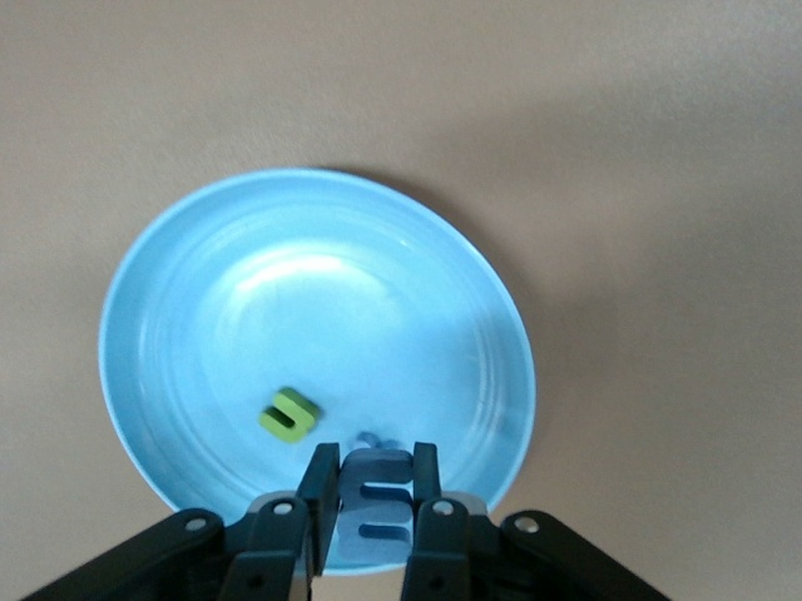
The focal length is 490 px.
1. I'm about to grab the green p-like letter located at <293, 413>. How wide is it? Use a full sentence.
For the green p-like letter located at <293, 413>, the width is 2 centimetres.
